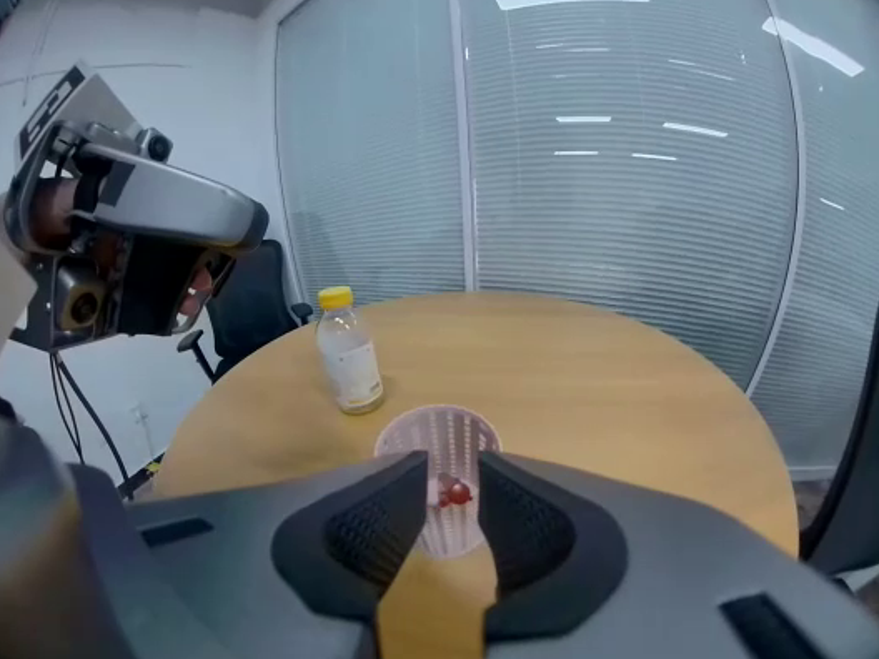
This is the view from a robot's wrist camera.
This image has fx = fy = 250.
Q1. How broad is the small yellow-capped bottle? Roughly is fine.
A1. 7 centimetres

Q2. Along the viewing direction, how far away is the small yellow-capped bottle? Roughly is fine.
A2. 30 centimetres

